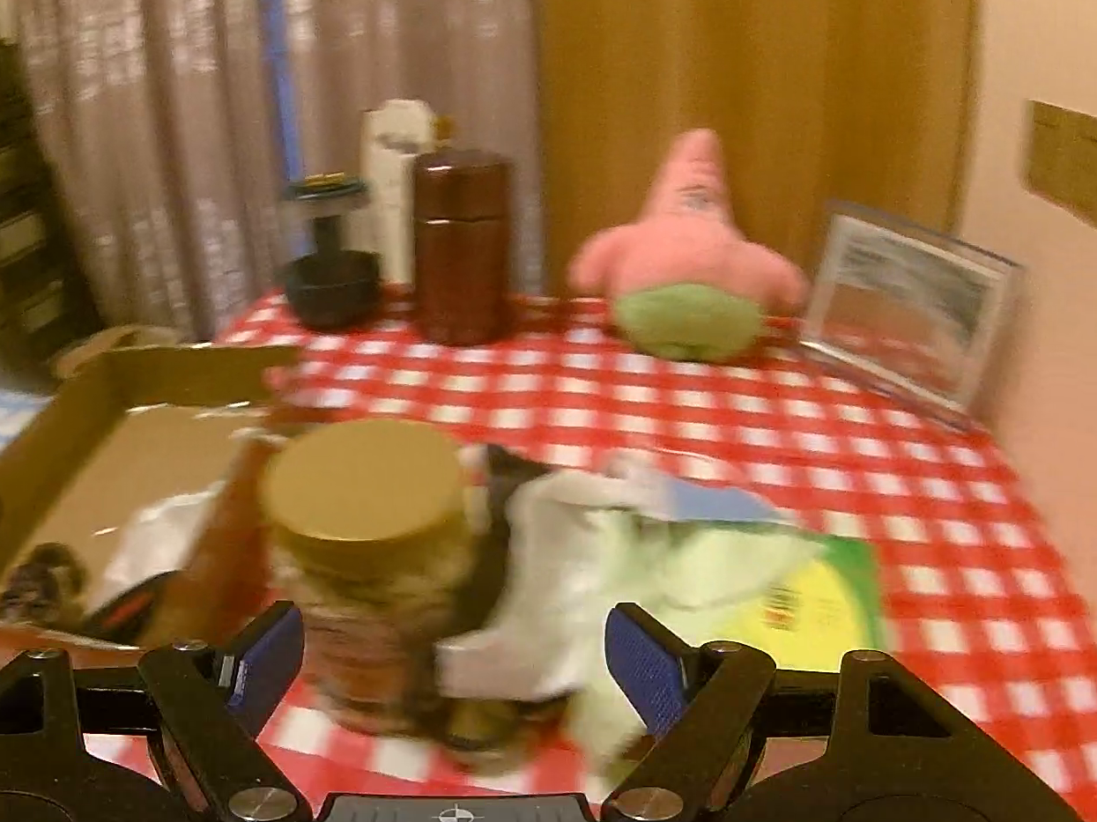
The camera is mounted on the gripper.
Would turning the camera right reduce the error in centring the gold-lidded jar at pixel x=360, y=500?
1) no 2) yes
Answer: 1
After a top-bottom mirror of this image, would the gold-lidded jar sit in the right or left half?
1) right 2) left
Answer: 2
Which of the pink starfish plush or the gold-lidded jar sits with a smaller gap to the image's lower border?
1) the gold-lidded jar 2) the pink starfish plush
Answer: 1
